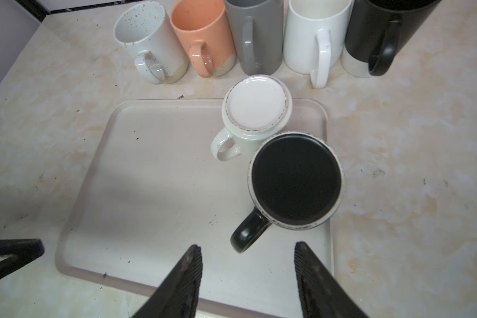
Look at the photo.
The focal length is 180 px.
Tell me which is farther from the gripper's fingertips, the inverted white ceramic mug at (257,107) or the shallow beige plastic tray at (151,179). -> shallow beige plastic tray
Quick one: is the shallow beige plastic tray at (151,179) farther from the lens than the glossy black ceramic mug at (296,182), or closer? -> farther
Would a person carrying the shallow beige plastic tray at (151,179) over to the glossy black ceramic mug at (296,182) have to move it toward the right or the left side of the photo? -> right
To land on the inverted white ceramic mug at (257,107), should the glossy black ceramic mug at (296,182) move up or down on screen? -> up
